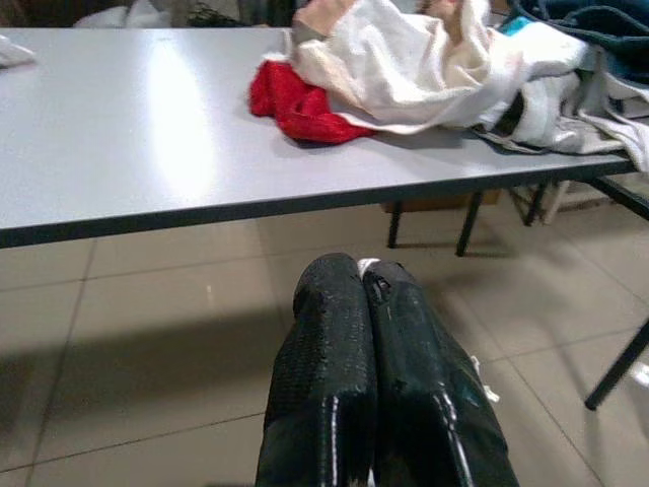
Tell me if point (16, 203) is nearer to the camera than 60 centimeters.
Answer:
Yep
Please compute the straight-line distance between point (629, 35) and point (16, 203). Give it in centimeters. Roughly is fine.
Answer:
54 centimeters
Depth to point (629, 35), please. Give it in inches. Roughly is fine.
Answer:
15 inches
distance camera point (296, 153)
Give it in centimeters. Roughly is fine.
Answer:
35 centimeters
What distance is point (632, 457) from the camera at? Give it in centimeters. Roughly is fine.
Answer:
88 centimeters
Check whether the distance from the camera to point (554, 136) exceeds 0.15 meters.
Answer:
Yep
